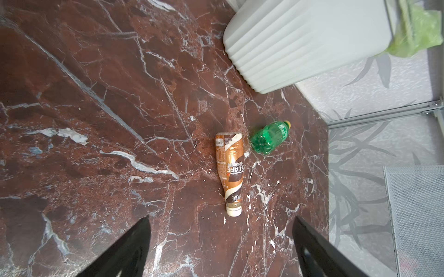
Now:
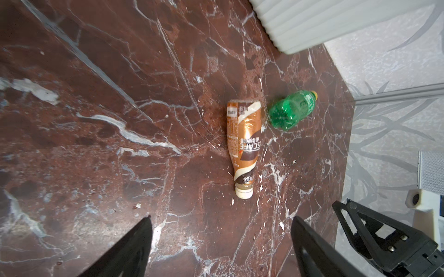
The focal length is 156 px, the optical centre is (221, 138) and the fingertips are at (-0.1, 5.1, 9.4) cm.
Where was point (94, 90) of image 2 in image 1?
[113, 132]
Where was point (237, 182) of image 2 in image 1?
[227, 202]
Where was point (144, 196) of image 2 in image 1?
[148, 216]
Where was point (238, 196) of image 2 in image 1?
[229, 215]
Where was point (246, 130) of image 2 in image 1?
[232, 156]
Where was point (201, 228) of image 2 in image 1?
[197, 246]
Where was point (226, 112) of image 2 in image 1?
[215, 142]
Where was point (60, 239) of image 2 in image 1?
[79, 256]
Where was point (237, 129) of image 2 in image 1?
[224, 156]
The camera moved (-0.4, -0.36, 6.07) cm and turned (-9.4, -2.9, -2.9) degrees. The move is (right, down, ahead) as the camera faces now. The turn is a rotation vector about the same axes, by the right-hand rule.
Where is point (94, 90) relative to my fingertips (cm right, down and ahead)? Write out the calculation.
Same point in image 1: (113, 132)
Lens distortion: small
Corrected for the turn = (113, 132) rotated by (9.4, 2.9, 2.9) degrees = (123, 101)
Parallax in x = 123 - 94 = 29 px
Pixels from centre = 123 - 221 = -98 px
Depth = (focal length × move right - pixels from centre × move ahead) / parallax = (156 × (-0.4) - (-98) × 6.07) / 29 = (-62.4 - (-594.86)) / 29 = 532.46 / 29 = 18.4 cm
Right of the camera ≈ -14.9 cm
Down from the camera ≈ -5.2 cm
Offset = (right, down, depth) - fingertips = (-14.9, -5.2, 18.4) - (-0.1, 5.1, 9.4) = (-14.8, -10.3, 9.0) cm
Between the fingers? no
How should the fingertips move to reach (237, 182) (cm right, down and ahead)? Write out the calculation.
Same point in image 1: (227, 202)
Lens distortion: small
Corrected for the turn = (227, 202) rotated by (9.4, 2.9, 2.9) degrees = (232, 174)
Parallax in y = 174 - 182 = -8 px, too small to triangulate
Depth by eye ≈ 28.4 cm
Right of the camera ≈ 2.9 cm
Down from the camera ≈ 7.6 cm
Offset = (right, down, depth) - fingertips = (2.9, 7.6, 28.4) - (-0.1, 5.1, 9.4) = (3.0, 2.5, 19.0) cm
Between the fingers? no
